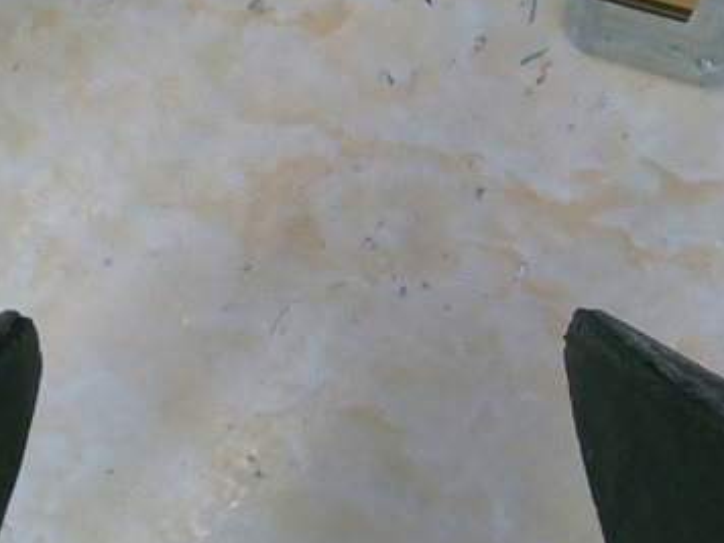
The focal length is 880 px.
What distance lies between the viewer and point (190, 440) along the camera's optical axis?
29.4 cm

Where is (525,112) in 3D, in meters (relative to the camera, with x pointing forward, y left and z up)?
(0.307, -0.057, 0.056)

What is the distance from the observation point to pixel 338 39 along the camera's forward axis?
1.052ft

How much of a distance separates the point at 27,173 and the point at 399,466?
0.172 metres

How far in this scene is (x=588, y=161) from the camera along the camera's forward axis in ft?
0.986

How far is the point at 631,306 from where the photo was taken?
289 mm

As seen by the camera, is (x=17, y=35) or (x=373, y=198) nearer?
(x=373, y=198)

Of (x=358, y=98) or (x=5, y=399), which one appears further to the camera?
(x=358, y=98)

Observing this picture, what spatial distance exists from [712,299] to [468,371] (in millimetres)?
81

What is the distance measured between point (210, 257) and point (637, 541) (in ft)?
0.691

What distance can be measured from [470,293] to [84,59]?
17.2 cm

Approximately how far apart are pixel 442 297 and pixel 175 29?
0.474ft

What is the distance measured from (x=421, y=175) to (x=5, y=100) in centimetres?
16.3

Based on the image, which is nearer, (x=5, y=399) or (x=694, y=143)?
(x=5, y=399)

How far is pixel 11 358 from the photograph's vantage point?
0.436 ft

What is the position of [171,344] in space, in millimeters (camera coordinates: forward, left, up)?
(302, 66, -25)

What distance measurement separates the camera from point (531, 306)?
0.292 meters

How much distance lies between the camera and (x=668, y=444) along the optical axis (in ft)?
0.361

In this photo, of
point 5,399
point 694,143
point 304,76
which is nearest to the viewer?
point 5,399

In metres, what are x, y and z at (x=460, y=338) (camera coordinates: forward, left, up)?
(0.292, -0.032, -0.022)

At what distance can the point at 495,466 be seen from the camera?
282mm

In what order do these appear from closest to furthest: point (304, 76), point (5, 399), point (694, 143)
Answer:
1. point (5, 399)
2. point (694, 143)
3. point (304, 76)

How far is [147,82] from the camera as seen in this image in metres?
0.325
